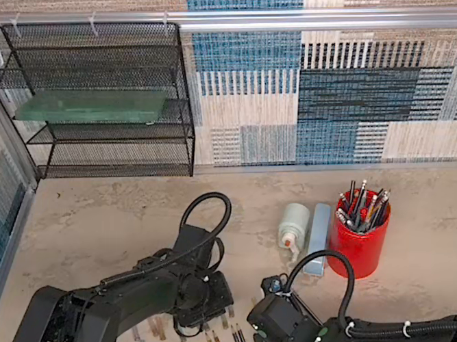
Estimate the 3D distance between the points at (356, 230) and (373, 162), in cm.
37.4
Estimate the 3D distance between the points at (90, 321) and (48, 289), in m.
0.069
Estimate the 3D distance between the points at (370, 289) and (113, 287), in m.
0.575
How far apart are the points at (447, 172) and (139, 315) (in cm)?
87.0
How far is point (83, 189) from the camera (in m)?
1.206
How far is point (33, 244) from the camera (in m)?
1.107
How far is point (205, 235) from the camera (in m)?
0.830
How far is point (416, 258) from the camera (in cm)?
106.5
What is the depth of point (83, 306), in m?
0.550
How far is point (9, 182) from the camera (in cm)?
118.5
